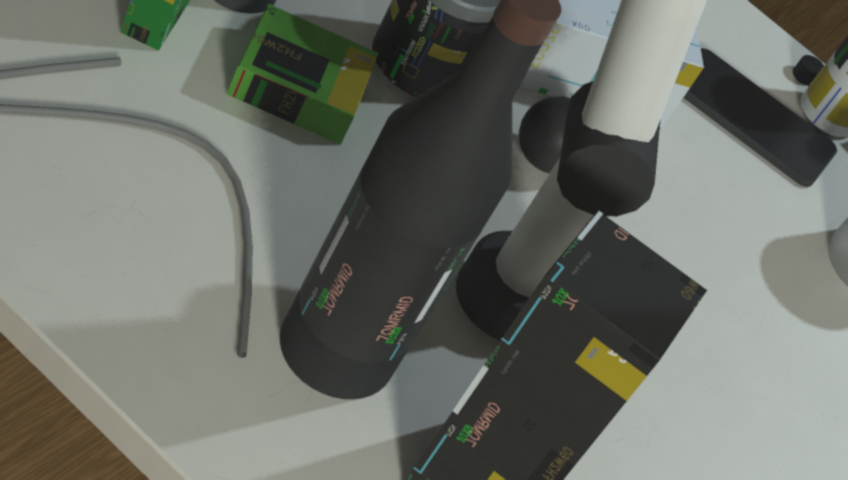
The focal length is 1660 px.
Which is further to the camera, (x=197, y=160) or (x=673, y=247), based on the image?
(x=673, y=247)

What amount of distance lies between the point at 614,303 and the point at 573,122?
0.179 m

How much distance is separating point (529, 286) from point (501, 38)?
27.3 centimetres

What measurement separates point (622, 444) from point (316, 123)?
301mm

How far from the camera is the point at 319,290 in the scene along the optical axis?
966mm

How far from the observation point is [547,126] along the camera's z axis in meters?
1.173

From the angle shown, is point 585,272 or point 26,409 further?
point 26,409

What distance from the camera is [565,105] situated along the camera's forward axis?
117.9 cm

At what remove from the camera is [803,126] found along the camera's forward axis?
53.29 inches

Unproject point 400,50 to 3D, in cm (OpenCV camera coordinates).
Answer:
(-1.7, -13.5, 118.6)

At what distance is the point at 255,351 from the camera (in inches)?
39.73

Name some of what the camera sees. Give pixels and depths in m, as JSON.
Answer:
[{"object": "phone", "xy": [760, 121], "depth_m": 1.336}, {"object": "box", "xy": [303, 74], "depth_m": 1.139}]

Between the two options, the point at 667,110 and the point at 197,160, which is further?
the point at 667,110

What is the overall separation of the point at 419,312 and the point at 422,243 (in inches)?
2.65

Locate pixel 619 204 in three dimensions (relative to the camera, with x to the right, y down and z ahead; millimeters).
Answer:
(117, -21, 992)

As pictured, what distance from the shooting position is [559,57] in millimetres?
1241

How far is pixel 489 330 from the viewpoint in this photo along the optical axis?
108.1 cm

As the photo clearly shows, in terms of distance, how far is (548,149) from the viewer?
1175 millimetres
